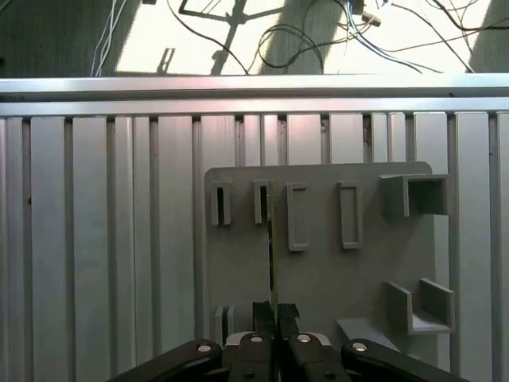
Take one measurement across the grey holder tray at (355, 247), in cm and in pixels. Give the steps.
Actual size ≈ 21.1 cm
Opposite edges: (200, 259), (433, 251)
Apparent size = √((433 − 200)² + (259 − 251)²) = 233 px
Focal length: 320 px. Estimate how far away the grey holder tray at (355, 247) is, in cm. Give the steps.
Distance = focal length × actual size ÷ apparent size = 320 × 21.1 ÷ 233 = 29.0 cm
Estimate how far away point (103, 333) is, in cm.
28.6
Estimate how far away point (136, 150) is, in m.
0.290
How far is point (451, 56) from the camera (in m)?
1.132
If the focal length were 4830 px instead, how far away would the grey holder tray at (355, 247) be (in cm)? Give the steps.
Distance = focal length × actual size ÷ apparent size = 4830 × 21.1 ÷ 233 = 437.4 cm
